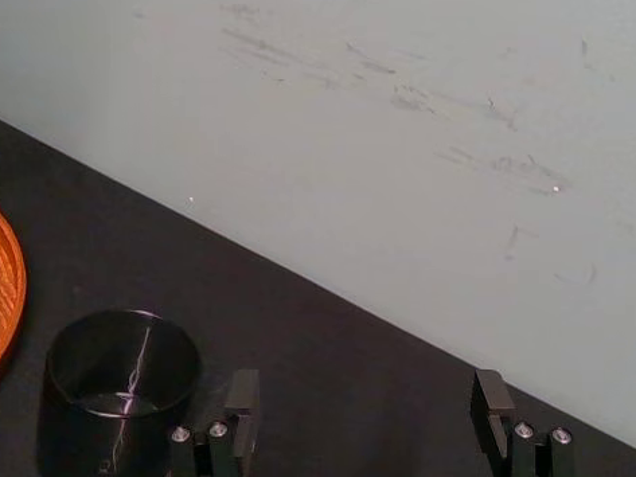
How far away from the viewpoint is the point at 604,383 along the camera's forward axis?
1.270ft

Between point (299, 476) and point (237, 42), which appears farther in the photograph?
point (237, 42)

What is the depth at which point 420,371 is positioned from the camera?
0.38 m

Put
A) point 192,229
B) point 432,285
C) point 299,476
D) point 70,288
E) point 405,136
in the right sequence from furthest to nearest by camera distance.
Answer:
point 192,229 → point 432,285 → point 405,136 → point 70,288 → point 299,476

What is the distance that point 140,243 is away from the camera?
0.41 meters

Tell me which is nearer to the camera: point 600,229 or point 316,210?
point 600,229

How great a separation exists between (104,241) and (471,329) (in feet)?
0.94

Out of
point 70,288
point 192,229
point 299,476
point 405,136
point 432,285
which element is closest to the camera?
point 299,476

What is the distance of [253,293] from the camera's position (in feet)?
1.31

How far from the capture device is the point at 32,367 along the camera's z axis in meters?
0.29

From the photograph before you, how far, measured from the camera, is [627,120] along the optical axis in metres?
0.32

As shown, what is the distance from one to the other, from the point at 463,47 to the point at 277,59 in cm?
13.6

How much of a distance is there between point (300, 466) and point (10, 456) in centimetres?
13.6

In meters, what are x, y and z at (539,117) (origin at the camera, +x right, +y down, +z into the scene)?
(0.147, -0.080, 0.340)

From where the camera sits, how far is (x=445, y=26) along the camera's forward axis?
342 millimetres

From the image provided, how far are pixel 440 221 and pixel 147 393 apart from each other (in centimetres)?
23.0

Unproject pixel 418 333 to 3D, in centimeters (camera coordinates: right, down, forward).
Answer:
(8.3, 7.8, 43.0)

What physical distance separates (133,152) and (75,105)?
0.07 m

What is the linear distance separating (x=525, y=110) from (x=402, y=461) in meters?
0.23

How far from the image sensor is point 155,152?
462 mm

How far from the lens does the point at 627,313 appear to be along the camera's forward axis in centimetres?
36.3

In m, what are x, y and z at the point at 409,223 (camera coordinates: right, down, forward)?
(0.070, -0.011, 0.400)

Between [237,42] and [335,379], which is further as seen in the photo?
[237,42]
